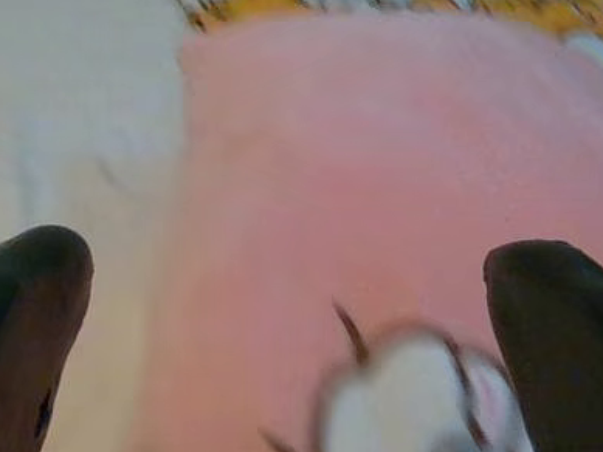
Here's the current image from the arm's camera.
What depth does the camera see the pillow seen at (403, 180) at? 21.7 cm
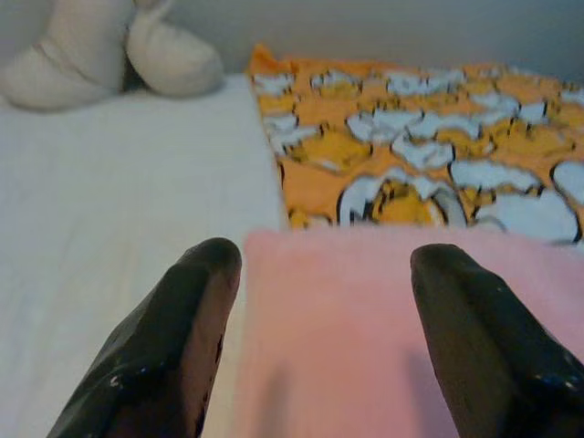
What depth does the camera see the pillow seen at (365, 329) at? 17.6 cm
